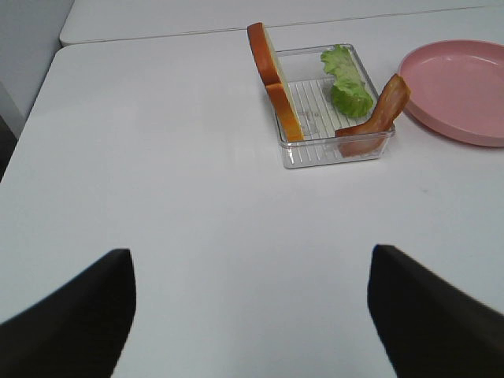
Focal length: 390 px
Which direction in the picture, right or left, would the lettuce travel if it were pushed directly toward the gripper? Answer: left
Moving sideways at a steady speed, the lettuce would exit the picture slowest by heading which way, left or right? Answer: left
